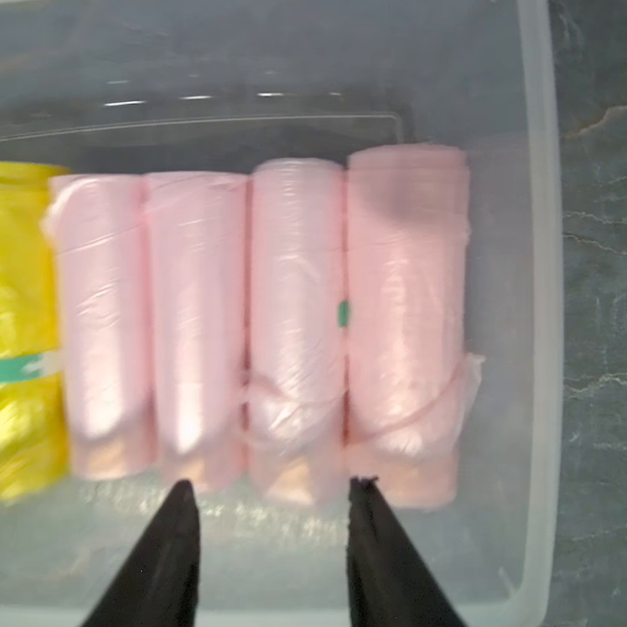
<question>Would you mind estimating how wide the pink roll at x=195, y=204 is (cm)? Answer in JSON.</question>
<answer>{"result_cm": 3.7}</answer>
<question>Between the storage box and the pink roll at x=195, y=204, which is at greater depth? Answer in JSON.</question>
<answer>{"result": "storage box"}</answer>
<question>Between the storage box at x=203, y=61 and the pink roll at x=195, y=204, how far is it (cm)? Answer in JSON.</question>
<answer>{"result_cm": 8.4}</answer>
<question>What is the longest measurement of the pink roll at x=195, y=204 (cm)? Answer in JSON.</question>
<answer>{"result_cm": 12.1}</answer>
